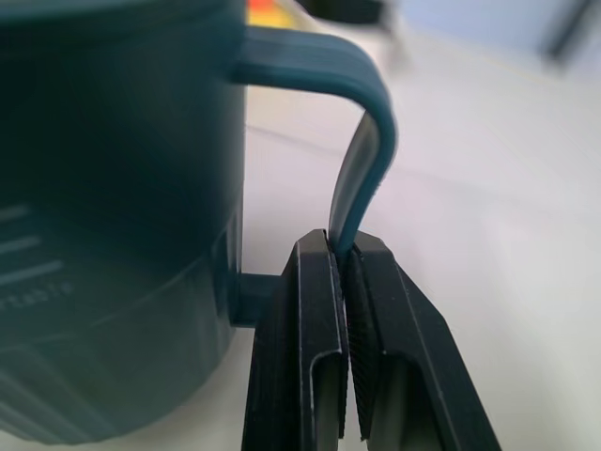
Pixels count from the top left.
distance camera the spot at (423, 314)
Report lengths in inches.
2.5 inches
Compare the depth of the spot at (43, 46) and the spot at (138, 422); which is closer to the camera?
The spot at (43, 46)
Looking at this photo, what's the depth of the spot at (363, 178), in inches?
2.7 inches
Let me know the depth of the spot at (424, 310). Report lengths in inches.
2.5 inches
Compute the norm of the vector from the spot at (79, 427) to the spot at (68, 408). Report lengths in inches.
0.4 inches
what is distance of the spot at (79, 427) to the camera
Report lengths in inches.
3.4 inches
